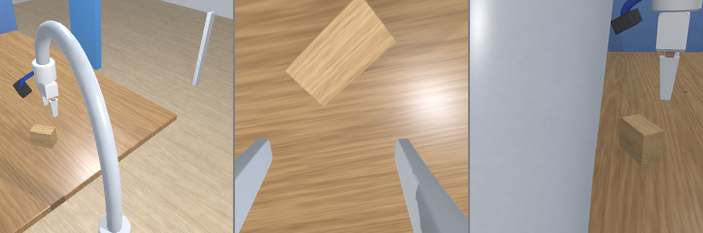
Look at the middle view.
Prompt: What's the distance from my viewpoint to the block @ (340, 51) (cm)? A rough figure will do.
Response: Approximately 17 cm.

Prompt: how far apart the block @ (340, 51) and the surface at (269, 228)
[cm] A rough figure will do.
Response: I'd say 33 cm.

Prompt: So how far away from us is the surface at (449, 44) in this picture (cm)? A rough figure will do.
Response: It's 24 cm away.

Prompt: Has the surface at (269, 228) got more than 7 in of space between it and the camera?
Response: yes

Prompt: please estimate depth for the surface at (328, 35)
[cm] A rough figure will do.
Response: Close to 16 cm.

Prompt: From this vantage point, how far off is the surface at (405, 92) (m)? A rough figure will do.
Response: 0.26 m from the camera.

